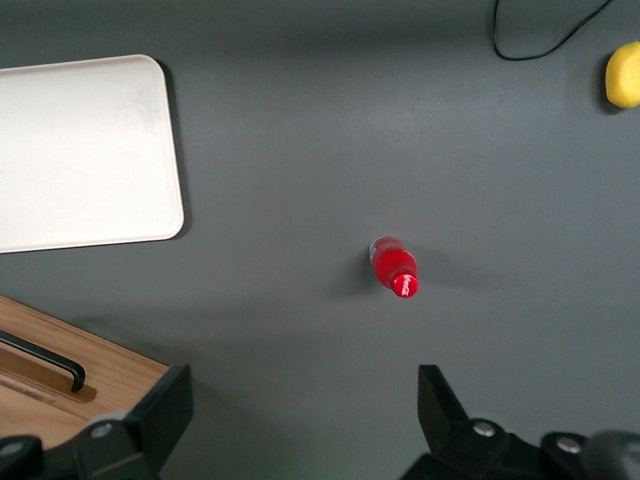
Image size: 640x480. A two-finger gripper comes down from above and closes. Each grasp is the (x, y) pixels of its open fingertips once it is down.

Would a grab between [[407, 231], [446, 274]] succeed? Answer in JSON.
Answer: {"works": false, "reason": "misses"}

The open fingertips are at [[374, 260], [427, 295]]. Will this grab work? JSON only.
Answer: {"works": true}

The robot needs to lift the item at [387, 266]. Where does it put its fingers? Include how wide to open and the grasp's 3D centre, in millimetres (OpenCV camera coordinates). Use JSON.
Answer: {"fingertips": [[371, 286], [428, 271]], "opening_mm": 67, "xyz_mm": [86, 44, 438]}

